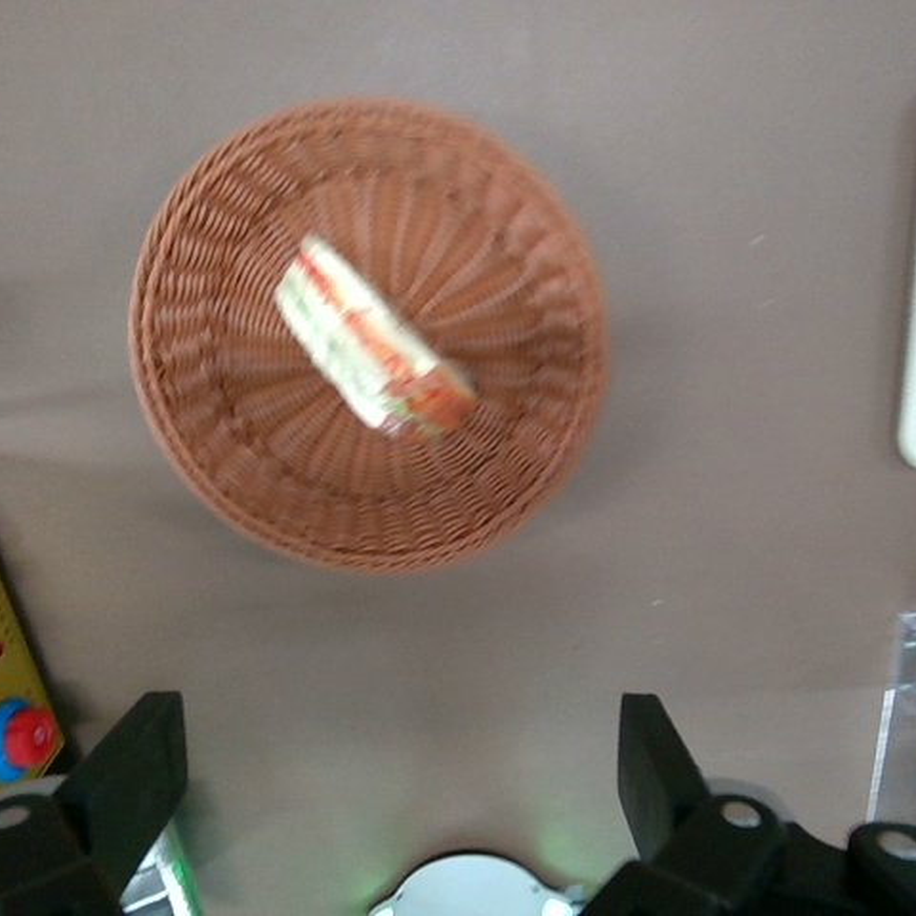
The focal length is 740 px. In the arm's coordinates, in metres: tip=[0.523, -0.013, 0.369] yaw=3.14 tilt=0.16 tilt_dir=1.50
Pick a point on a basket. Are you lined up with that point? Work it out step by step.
Basket: pixel (416, 195)
Spot straight below the gripper: (443, 410)
Error right in the picture: about -0.016 m
Error up in the picture: about 0.115 m
Picture right, in the arm's axes = (cos(yaw), sin(yaw)) = (cos(3.14), sin(3.14)) = (-1.000, 0.002)
Picture up, in the arm's axes = (-sin(yaw), cos(yaw)) = (-0.002, -1.000)
Move = error right * picture right + error up * picture up = -0.016 * (-1.000, 0.002) + 0.115 * (-0.002, -1.000) = (0.016, -0.115) m
New position = tip + move = (0.523, -0.013) + (0.016, -0.115) = (0.539, -0.128) m
Distance to move = sqrt(0.016^2 + (-0.115)^2) = 0.116 m
Lined up (within 0.02 m)? 0.116 >= 0.02, so no
